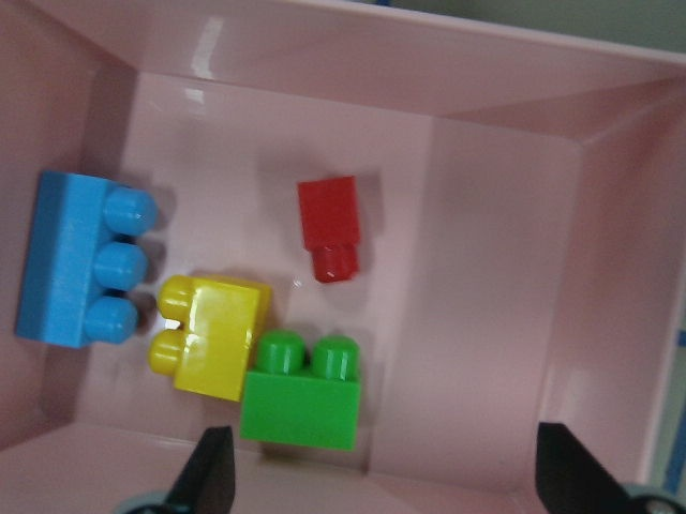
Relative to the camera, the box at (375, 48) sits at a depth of 22.0 centimetres.
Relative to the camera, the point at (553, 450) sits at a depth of 13.3 centimetres.
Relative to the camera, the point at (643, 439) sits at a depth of 20.4 centimetres.
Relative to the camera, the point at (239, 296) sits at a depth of 27.0 centimetres.
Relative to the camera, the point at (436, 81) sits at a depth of 24.5 centimetres.
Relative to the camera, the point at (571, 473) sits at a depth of 12.2 centimetres.
